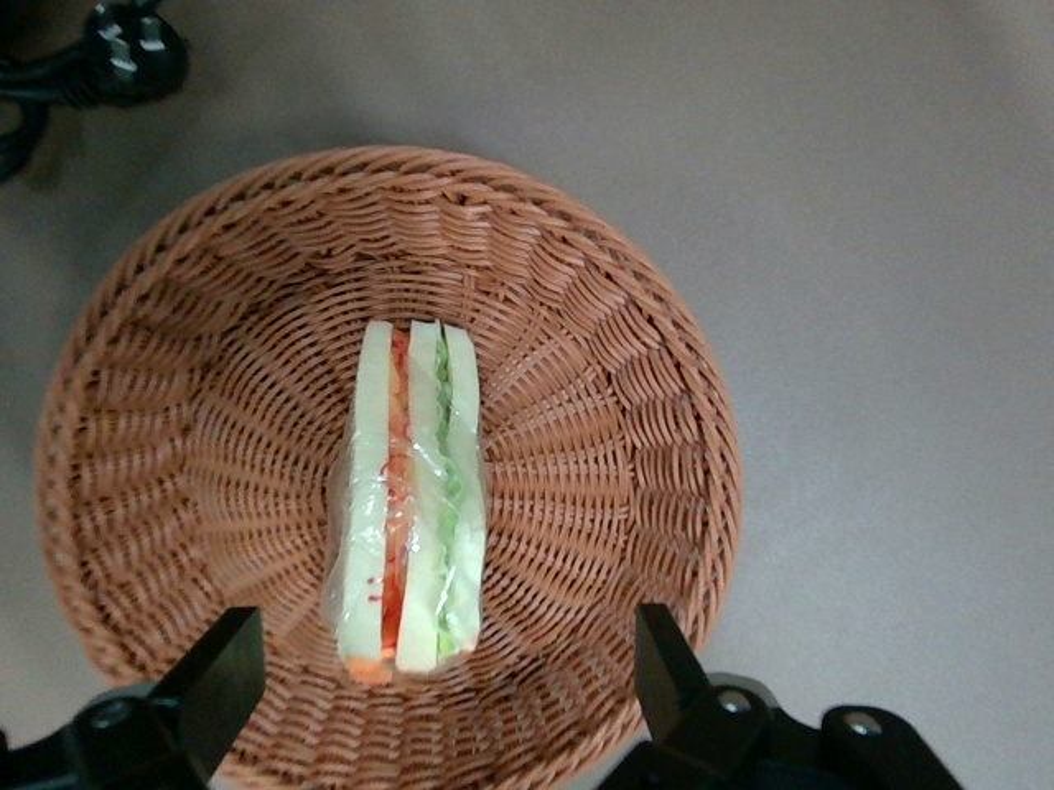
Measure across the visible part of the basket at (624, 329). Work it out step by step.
Physical size ≈ 29.0 cm
Edges: (37, 468), (740, 468)
Size in pixels = 740 - 37 = 703 px
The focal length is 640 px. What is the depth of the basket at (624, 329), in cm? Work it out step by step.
Depth = focal length · physical size / size in pixels = 640 · 29.0 / 703 = 26.4 cm
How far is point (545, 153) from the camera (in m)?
0.303
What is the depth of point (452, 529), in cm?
22.7
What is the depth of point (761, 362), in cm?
31.7
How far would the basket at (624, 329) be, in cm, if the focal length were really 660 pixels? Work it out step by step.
Depth = focal length · physical size / size in pixels = 660 · 29.0 / 703 = 27.2 cm
